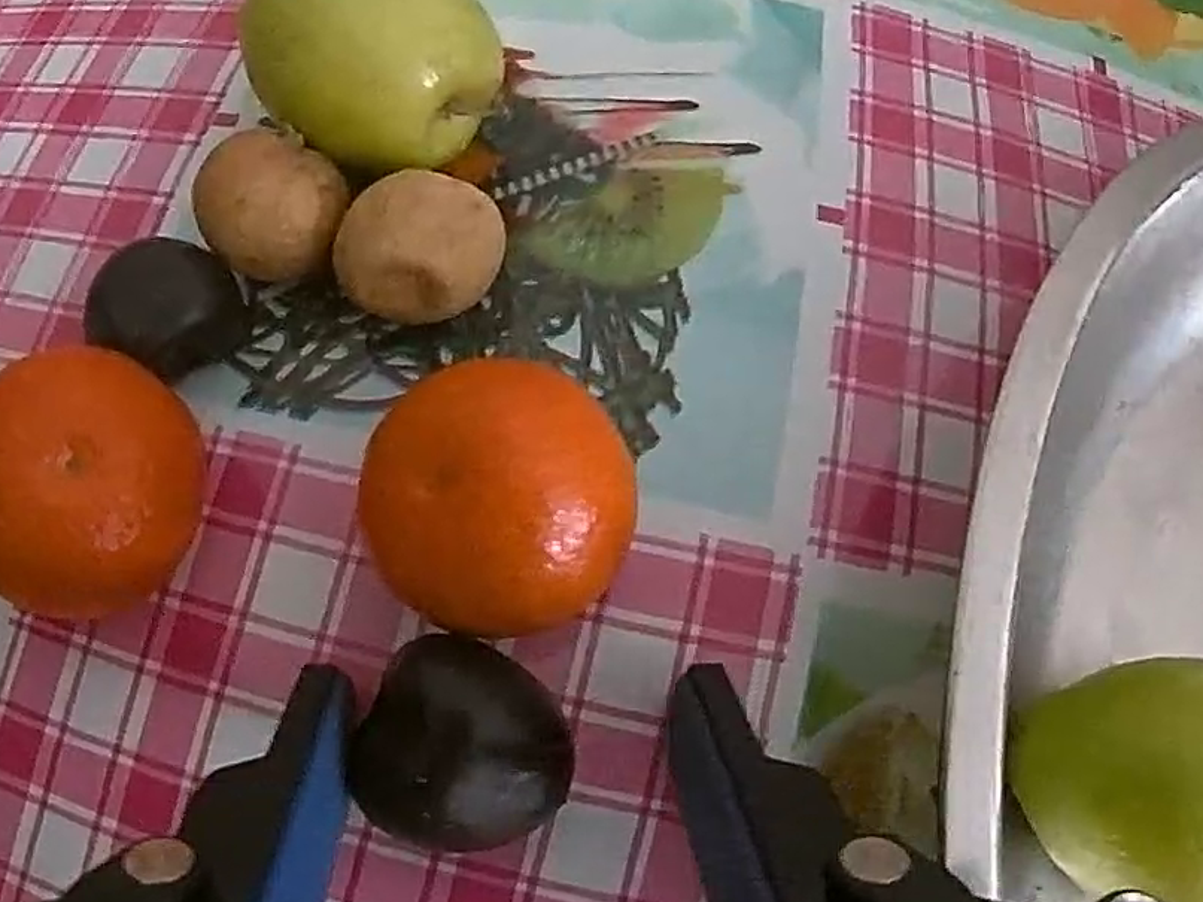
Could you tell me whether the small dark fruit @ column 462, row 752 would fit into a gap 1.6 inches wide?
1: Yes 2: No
1
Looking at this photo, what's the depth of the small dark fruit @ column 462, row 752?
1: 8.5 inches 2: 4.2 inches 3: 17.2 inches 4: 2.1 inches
2
